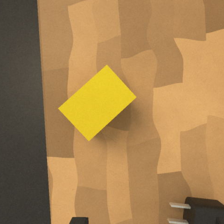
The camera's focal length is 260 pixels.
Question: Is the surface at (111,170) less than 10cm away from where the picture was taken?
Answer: No.

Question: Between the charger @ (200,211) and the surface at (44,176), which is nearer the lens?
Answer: The charger @ (200,211).

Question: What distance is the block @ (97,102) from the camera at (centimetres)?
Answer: 17.6cm.

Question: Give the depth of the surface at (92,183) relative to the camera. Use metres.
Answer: 0.218m.

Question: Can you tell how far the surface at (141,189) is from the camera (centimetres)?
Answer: 21.9cm.

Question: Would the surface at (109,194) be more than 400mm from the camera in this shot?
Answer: No.

